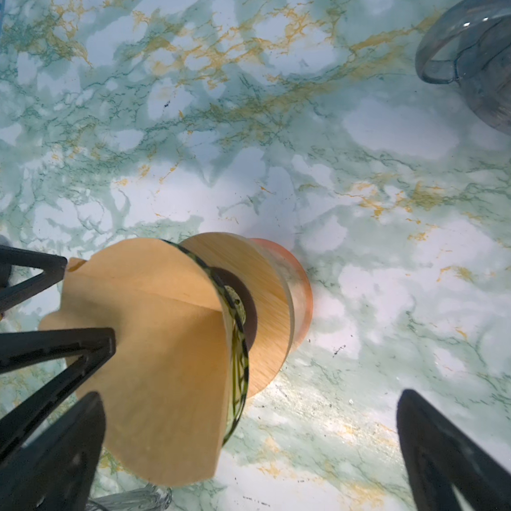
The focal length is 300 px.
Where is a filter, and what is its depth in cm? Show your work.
Pixel: (163, 346)
Edges: (68, 267), (257, 393)
Apparent size = √((257 - 68)² + (393 - 267)²) = 227 px
Real size ≈ 12.4 cm
Depth = focal length × real size / apparent size = 300 × 12.4 / 227 = 16.4 cm
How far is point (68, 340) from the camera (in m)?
0.133
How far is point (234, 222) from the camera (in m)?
0.292
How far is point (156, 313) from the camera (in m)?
0.158
